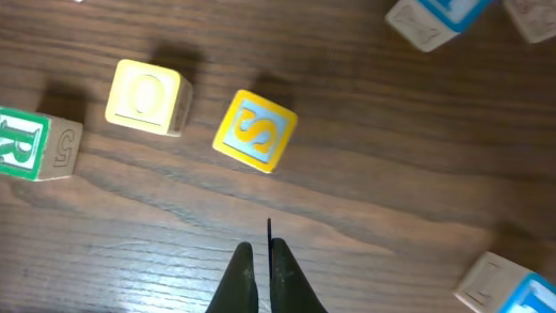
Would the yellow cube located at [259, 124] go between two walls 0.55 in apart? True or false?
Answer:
False.
